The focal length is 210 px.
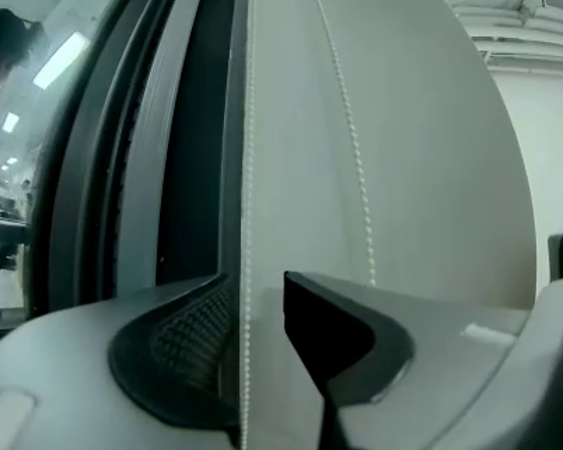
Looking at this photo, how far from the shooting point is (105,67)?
10.6cm

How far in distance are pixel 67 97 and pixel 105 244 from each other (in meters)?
0.184

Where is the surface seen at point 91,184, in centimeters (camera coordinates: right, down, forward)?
(-11.8, -1.9, 10.1)

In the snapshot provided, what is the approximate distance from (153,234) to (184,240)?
0.85 inches

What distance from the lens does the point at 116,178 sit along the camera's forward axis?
3.98 inches

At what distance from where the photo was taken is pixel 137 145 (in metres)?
0.105

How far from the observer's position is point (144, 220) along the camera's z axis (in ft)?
0.380

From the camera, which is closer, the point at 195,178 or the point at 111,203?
the point at 111,203

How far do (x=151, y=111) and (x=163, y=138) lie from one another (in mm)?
20

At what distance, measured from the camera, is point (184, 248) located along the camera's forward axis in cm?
13.7

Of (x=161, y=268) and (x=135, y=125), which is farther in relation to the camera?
(x=161, y=268)

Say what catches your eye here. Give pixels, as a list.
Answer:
- bead chain [248, 154]

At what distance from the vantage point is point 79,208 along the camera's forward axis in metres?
0.100

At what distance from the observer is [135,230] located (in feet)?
0.359

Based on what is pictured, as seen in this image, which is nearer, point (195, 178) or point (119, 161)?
point (119, 161)

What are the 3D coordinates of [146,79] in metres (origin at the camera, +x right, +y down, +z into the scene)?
(-0.092, -0.095, 0.103)

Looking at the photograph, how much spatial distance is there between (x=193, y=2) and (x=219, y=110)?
0.139 meters

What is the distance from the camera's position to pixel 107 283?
10.0 centimetres
